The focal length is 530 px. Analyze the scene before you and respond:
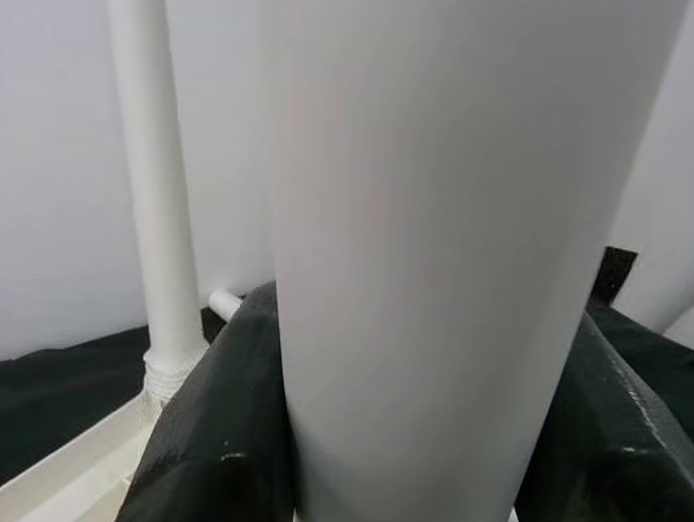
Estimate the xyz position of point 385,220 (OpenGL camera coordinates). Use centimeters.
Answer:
(0.4, 0.4, -5.2)

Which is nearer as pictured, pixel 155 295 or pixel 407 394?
pixel 407 394

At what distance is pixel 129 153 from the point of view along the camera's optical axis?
0.33 meters

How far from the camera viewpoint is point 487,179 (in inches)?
1.97

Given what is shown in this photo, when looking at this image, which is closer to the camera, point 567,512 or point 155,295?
point 567,512

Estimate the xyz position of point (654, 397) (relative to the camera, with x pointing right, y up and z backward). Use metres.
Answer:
(0.037, -0.016, -0.062)

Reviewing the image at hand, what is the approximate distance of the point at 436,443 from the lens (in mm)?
56

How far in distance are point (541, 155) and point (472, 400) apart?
26 millimetres

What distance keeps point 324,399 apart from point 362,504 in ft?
0.05

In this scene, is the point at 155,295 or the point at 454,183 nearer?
the point at 454,183

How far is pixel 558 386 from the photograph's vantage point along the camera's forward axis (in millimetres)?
64

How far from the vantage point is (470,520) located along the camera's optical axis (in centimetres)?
6.3

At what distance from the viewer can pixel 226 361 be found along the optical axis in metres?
0.07

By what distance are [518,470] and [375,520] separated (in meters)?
0.02

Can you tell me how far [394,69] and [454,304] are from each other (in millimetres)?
23

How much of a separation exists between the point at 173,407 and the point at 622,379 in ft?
0.18

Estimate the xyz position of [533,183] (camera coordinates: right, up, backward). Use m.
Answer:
(0.018, 0.007, -0.051)

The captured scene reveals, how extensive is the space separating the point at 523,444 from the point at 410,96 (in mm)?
42

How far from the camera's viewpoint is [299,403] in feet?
0.20

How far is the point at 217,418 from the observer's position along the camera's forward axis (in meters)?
0.06

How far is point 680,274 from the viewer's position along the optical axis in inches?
34.45
